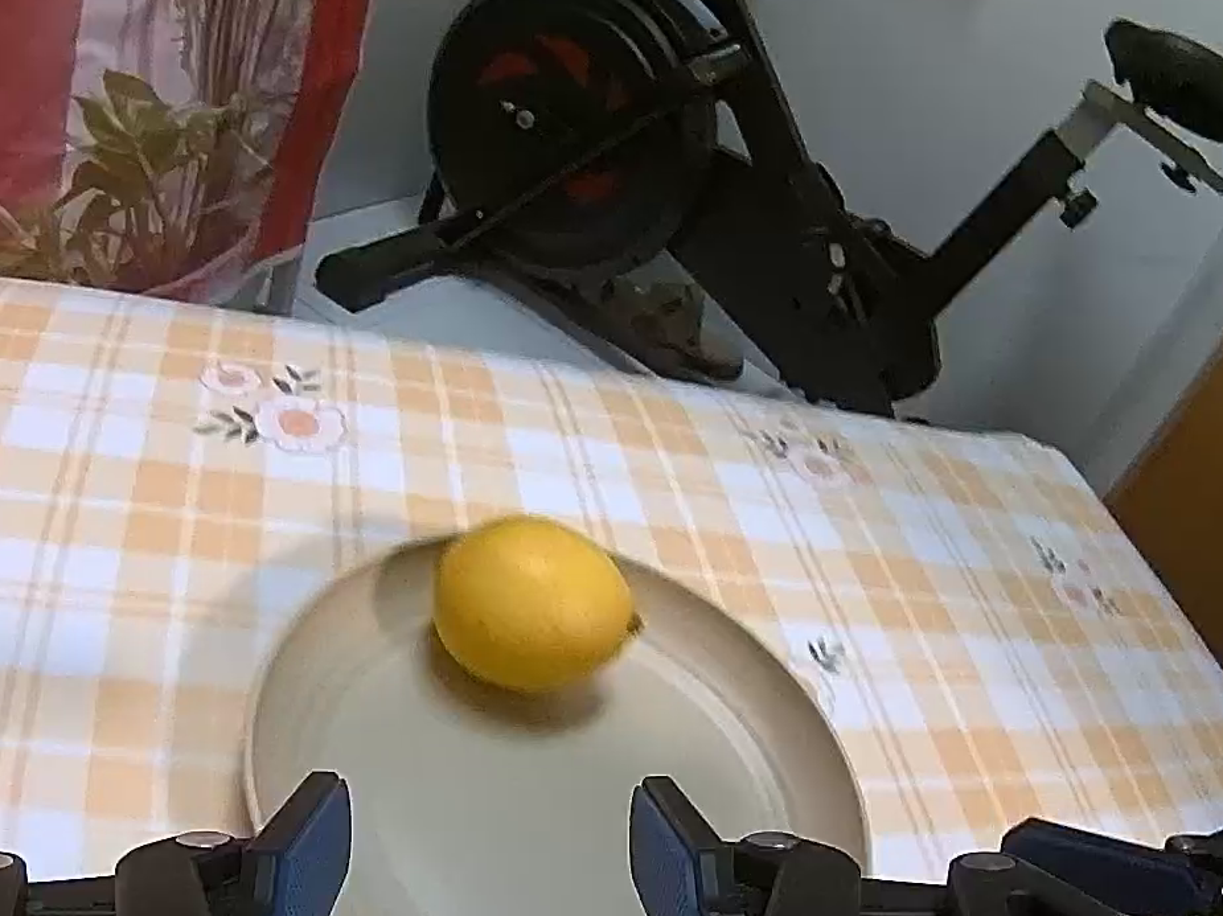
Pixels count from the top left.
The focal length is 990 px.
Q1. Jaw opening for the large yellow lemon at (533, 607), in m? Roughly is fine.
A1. 0.06 metres

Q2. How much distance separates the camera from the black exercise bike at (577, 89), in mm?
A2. 1254 millimetres

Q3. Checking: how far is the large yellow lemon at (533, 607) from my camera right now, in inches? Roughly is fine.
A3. 12 inches

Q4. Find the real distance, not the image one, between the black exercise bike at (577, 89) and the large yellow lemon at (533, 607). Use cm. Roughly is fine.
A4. 117 centimetres

